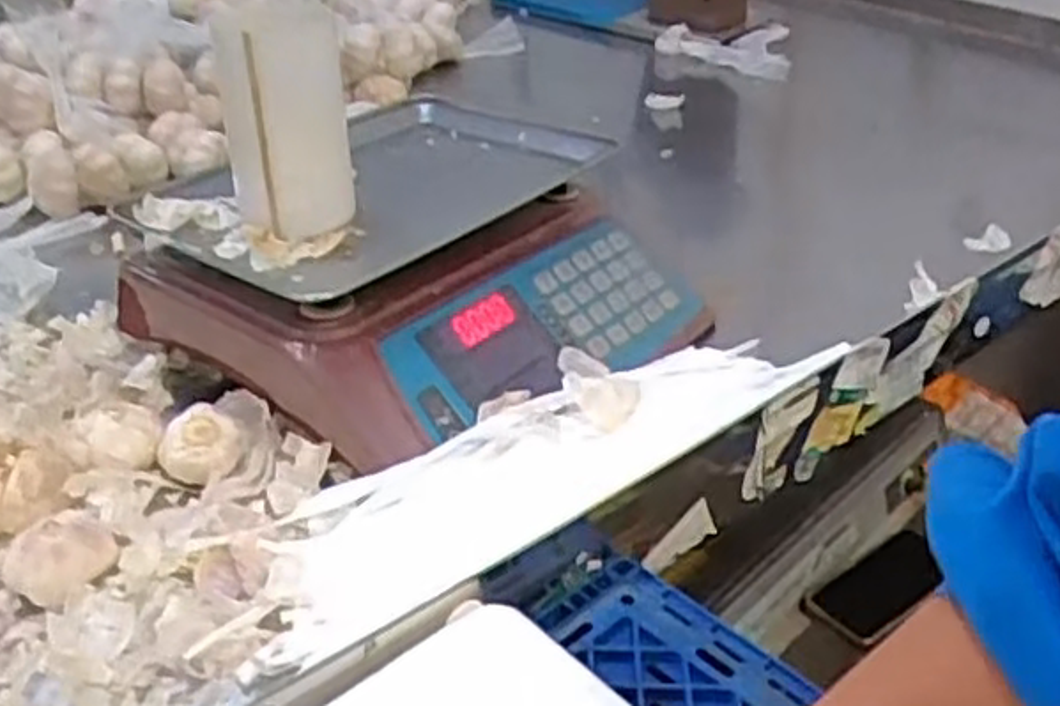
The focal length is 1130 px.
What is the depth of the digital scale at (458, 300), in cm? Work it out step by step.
Edge pixels: (119, 326), (612, 144)
Actual size ≈ 38.4 cm
Apparent size = √((612 - 119)² + (326 - 144)²) = 526 px
Depth = focal length × actual size / apparent size = 1130 × 38.4 / 526 = 82.5 cm
